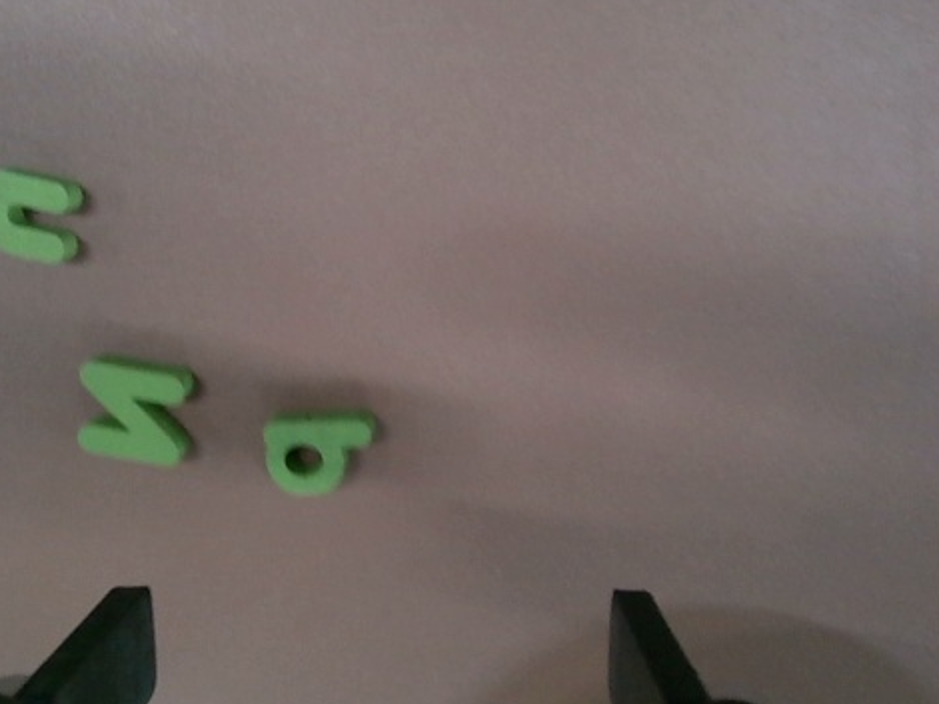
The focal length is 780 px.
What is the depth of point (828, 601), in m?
0.24
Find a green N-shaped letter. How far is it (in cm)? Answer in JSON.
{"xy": [136, 391], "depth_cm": 22.9}
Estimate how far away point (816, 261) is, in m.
0.21
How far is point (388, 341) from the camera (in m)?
0.23
